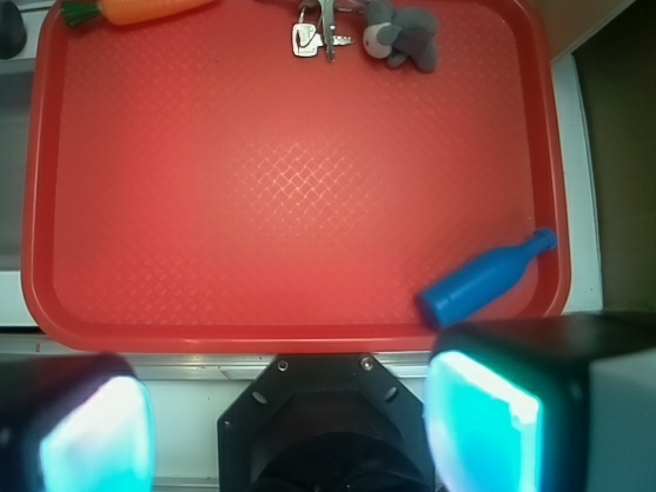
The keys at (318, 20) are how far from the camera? around 31.9 cm
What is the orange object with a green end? It is a carrot, probably a toy one.
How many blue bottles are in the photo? There is one blue bottle.
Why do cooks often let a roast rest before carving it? Resting helps the meat keep more of its juices when it is cut.
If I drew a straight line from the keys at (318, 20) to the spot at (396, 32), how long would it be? around 6.7 cm
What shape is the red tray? A rectangle with rounded corners.
